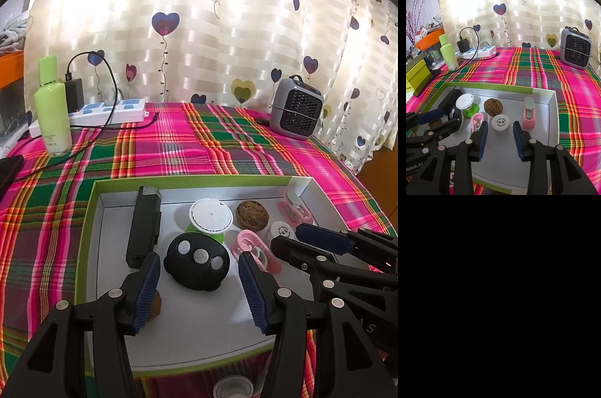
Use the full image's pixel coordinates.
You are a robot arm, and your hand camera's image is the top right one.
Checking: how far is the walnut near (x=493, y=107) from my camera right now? Estimated at 14.0 cm.
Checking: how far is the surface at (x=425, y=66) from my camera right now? Estimated at 33.8 cm.
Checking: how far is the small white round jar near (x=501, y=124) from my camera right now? Estimated at 12.4 cm.
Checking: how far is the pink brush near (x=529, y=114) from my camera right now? Estimated at 12.7 cm.
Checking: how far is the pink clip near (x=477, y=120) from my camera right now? Estimated at 13.6 cm.
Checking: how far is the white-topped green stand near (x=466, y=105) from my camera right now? Estimated at 13.7 cm.
